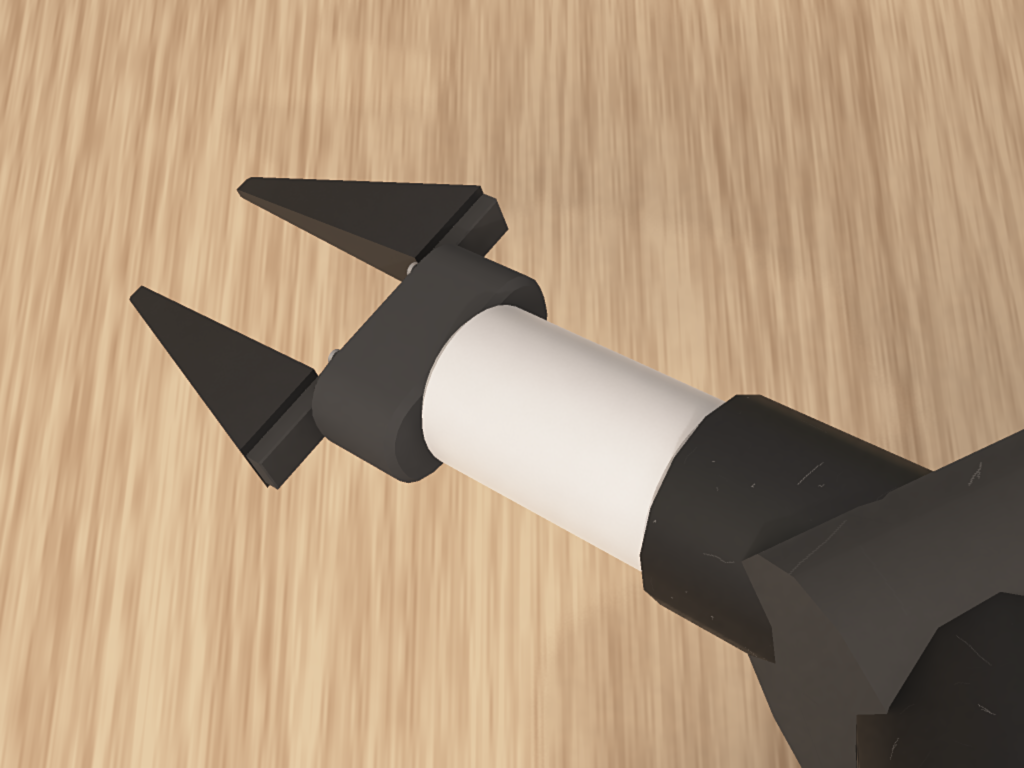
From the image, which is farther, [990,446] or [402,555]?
[402,555]

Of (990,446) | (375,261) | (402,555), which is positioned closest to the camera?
(990,446)

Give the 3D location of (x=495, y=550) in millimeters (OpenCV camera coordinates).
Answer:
(-6, 63, 550)

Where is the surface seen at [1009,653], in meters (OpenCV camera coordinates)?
(0.090, 0.049, 0.263)

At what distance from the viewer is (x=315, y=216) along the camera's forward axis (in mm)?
442

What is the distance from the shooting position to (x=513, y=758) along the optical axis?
0.52 metres

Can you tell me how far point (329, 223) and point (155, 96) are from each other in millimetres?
240

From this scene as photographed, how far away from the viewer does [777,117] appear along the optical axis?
63.9 centimetres

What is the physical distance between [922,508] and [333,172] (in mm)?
383

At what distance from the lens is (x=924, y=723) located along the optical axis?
258mm

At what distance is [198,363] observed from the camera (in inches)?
16.42

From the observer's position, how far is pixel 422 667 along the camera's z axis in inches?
20.88

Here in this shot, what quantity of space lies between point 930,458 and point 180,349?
29.9cm

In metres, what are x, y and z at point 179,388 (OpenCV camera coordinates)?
(-0.132, 0.002, 0.578)

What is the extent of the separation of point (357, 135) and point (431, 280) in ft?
0.83

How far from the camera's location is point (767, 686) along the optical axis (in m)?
0.33

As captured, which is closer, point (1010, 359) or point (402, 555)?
point (402, 555)

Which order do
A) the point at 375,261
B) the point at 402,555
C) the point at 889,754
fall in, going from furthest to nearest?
the point at 402,555 → the point at 375,261 → the point at 889,754

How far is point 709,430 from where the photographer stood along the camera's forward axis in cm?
32.9

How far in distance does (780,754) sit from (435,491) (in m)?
0.16

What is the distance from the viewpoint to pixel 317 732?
0.52 m

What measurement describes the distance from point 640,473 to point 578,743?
0.21 meters

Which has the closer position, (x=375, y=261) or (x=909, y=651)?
(x=909, y=651)
